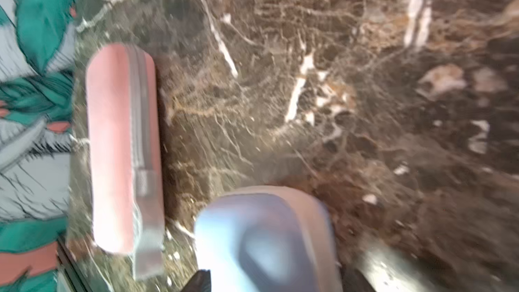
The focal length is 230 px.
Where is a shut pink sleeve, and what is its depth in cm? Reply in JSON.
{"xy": [112, 146], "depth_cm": 19.6}
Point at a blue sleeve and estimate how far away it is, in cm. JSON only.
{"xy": [270, 247], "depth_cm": 10.0}
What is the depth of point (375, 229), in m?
0.118
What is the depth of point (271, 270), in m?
0.098
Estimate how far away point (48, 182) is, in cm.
41.6
